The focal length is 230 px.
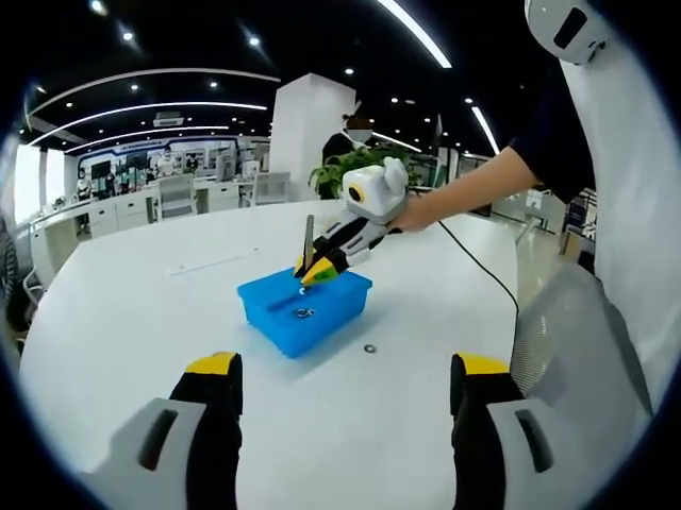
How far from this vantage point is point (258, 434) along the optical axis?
144mm

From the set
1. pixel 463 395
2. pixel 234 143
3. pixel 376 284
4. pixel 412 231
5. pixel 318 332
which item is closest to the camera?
pixel 463 395

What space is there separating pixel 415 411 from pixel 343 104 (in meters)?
4.105

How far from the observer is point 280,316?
0.313 meters

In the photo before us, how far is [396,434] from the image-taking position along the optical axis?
0.517ft

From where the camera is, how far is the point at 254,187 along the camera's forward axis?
2411mm

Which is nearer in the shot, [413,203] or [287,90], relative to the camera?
[413,203]

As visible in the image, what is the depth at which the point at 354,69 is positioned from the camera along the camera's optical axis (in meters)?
2.714

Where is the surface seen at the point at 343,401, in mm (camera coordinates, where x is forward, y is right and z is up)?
(195, -2, -149)

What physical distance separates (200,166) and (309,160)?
340.2 centimetres

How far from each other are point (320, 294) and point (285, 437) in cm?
25.5

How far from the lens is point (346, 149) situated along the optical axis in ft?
5.110

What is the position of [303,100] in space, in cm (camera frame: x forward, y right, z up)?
(282.3, -63.8, 239.3)

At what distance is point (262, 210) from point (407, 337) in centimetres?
92.0

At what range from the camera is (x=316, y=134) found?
10.191 feet

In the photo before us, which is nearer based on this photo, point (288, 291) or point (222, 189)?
point (288, 291)

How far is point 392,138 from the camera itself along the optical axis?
4997mm

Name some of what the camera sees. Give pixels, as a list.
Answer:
- mesh chair (575, 320)
